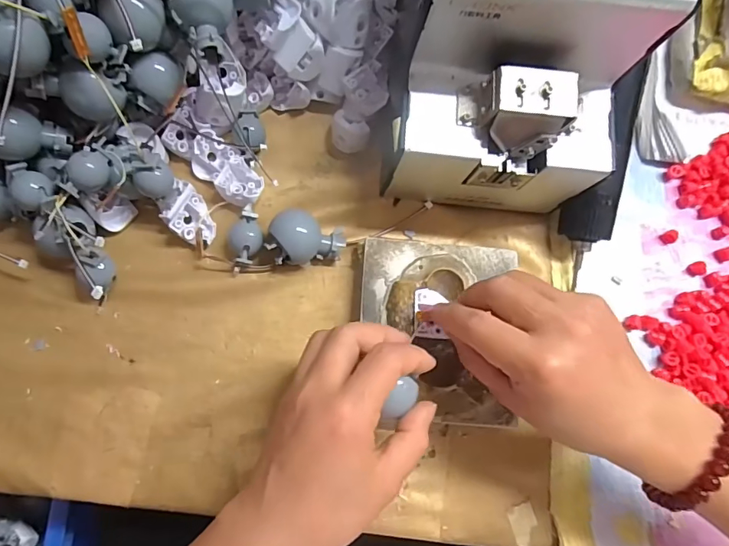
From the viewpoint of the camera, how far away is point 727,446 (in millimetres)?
235

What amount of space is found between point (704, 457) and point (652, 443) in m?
0.024

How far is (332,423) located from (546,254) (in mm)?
220

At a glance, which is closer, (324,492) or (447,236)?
(324,492)

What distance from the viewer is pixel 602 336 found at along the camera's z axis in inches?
9.33

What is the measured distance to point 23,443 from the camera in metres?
0.279

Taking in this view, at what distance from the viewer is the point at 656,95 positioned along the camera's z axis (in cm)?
38.9

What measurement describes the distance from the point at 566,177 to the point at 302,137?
0.187 m

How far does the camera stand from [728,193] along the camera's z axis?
0.380 meters

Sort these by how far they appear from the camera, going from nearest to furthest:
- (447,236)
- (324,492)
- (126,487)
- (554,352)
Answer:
(324,492) → (554,352) → (126,487) → (447,236)

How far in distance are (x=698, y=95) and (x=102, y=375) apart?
484mm

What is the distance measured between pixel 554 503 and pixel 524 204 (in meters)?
0.201

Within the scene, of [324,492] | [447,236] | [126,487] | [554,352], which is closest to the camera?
[324,492]

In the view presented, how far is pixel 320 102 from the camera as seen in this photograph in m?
0.356

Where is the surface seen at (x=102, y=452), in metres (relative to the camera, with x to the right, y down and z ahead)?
(-0.170, 0.117, 0.287)

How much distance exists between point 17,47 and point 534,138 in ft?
0.925

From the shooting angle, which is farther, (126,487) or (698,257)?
(698,257)

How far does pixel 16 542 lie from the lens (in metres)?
0.395

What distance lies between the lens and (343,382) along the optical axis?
0.226m

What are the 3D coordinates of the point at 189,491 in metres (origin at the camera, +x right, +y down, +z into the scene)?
(-0.112, 0.140, 0.287)

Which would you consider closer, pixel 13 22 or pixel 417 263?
pixel 13 22

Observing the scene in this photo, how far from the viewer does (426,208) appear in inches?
13.58

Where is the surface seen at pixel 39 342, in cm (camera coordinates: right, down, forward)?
(-22.1, 4.7, 29.5)
